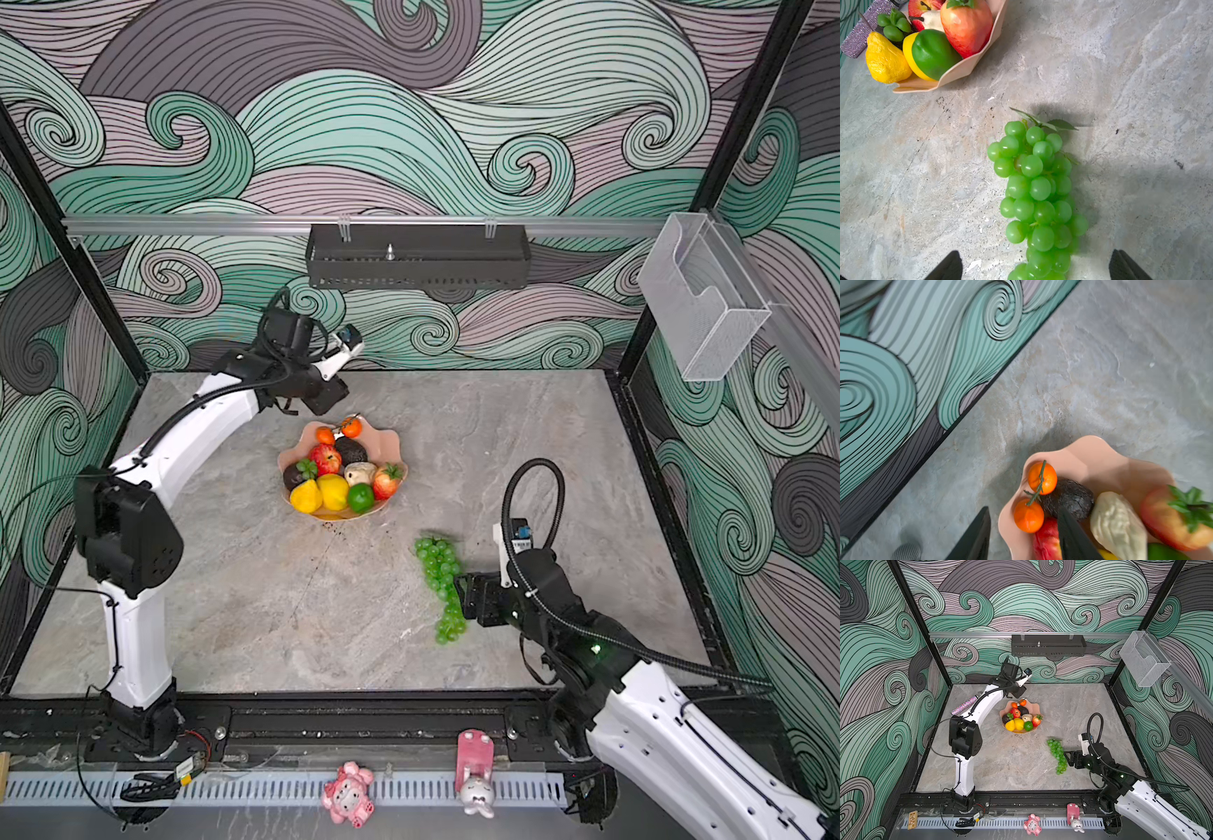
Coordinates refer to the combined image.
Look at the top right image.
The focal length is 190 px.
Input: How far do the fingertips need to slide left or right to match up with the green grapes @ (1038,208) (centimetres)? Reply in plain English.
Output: To be in line with the green grapes @ (1038,208), the fingertips should slide 0.4 centimeters right.
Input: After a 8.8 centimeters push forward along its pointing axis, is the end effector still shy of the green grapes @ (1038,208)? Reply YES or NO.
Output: NO
